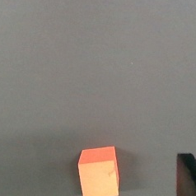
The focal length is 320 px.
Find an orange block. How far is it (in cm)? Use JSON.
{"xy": [98, 173], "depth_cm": 52.1}
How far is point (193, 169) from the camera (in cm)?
12.7
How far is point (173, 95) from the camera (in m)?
0.56
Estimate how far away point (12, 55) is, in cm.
57.5
